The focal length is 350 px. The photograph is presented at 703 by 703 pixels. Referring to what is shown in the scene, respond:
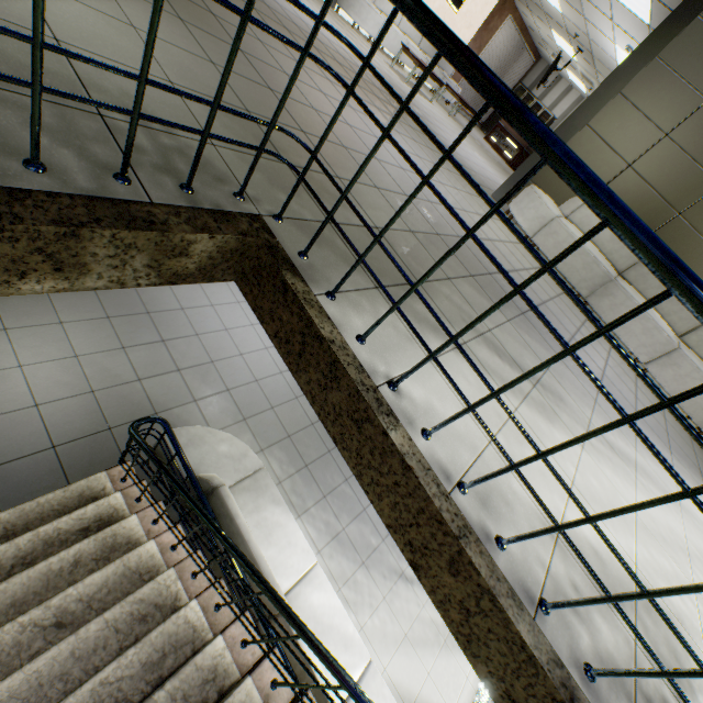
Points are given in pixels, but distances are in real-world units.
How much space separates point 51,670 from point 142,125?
3.24 metres

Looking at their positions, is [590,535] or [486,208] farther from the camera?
[486,208]

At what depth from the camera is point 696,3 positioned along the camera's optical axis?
4543 millimetres

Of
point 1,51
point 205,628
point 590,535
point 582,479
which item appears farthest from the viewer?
point 205,628

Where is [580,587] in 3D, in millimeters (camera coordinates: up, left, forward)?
(-1019, -991, 1521)

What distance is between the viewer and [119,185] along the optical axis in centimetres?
127

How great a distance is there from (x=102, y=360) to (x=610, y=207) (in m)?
5.05

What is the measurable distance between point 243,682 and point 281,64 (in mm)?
5056

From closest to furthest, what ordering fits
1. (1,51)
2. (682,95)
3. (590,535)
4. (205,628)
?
(1,51) < (590,535) < (205,628) < (682,95)

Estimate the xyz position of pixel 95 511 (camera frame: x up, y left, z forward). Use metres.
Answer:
(-1.45, 2.33, 3.19)

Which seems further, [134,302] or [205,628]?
[134,302]

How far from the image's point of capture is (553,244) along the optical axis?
17.5 ft

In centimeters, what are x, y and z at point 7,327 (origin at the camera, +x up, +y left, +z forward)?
(26, 383, 391)

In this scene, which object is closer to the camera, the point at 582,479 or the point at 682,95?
the point at 582,479

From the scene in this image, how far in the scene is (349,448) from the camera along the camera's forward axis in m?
1.51

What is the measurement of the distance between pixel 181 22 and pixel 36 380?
3.68 m

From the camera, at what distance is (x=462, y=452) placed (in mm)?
1575

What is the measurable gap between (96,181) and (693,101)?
7119 mm

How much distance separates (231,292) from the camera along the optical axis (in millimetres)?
6207

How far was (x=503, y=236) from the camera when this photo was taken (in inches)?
197

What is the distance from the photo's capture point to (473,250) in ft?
11.9

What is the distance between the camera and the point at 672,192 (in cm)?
505

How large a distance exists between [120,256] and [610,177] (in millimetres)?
6813
